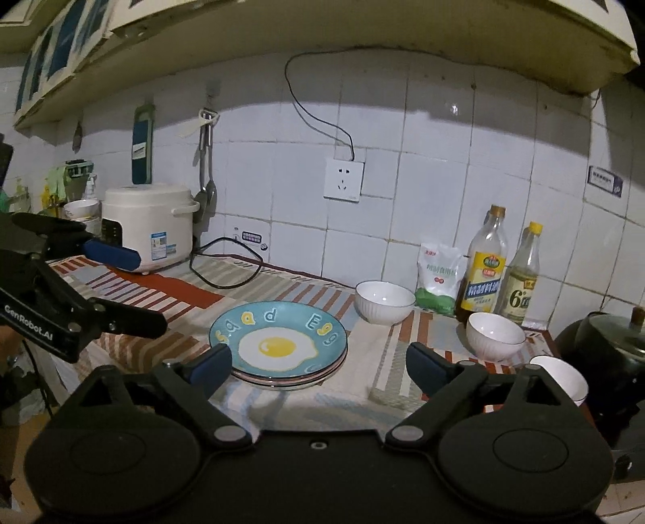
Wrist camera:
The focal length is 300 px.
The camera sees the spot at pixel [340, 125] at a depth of 0.62 meters.
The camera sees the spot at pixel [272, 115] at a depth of 0.66 meters.
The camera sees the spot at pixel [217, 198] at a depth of 0.80 meters.
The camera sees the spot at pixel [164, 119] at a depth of 0.78 meters.
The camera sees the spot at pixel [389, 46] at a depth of 0.50 meters.
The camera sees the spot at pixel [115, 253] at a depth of 0.21 meters.
